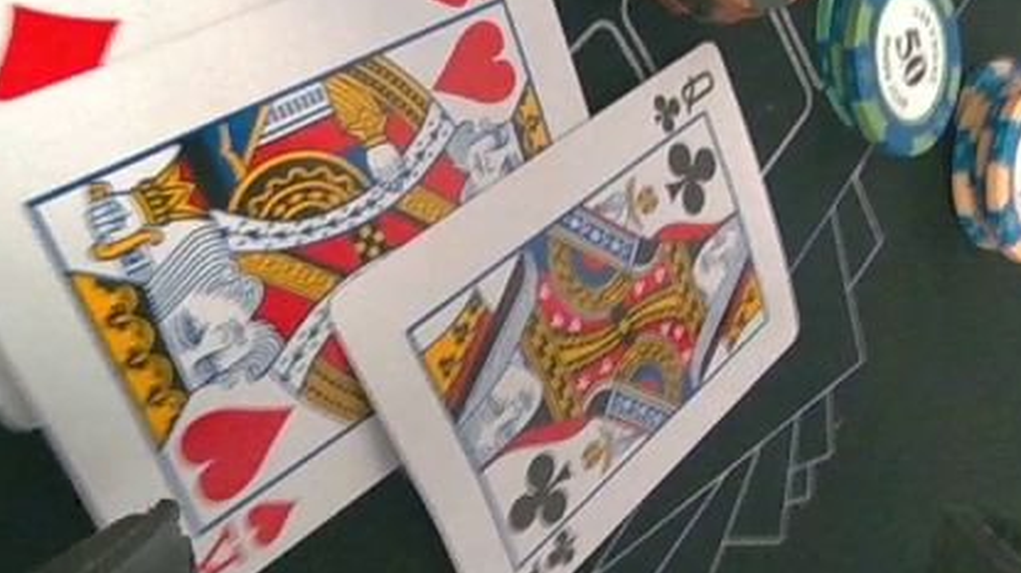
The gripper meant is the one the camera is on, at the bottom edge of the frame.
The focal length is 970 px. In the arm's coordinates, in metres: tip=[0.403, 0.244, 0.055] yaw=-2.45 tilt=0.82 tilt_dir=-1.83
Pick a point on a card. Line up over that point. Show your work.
Card: at (547, 352)
Where the gripper would land: (361, 479)
Offset right in the image ≈ 0.030 m
Offset up in the image ≈ 0.014 m
Image right, in the arm's axes = (cos(yaw), sin(yaw)) = (cos(-2.45), sin(-2.45)) = (-0.770, -0.638)
Image up, in the arm's axes = (-sin(yaw), cos(yaw)) = (0.638, -0.770)
Move = offset right × image right + offset up × image up = 0.030 × (-0.770, -0.638) + 0.014 × (0.638, -0.770) = (-0.014, -0.030) m
Goal = tip + move = (0.403, 0.244) + (-0.014, -0.030) = (0.389, 0.214) m
Length of the move = √((-0.014)² + (-0.030)²) = 0.033 m
Lined up already (within 0.02 m)? 0.033 ≥ 0.02, so no
